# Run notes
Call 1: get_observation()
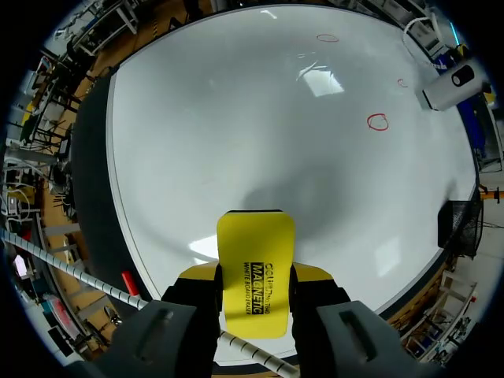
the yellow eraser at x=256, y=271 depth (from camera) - 0.091 meters
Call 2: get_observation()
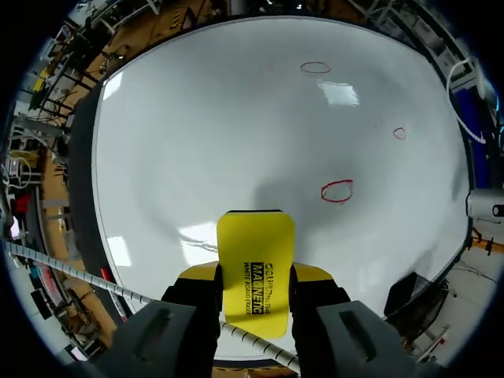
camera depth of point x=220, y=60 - 0.172 meters
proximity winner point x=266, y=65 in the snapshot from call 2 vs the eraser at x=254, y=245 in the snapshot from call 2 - the eraser at x=254, y=245 in the snapshot from call 2
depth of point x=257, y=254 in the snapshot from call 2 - 0.091 meters
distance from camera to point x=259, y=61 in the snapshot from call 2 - 0.170 meters
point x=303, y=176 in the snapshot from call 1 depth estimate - 0.158 meters
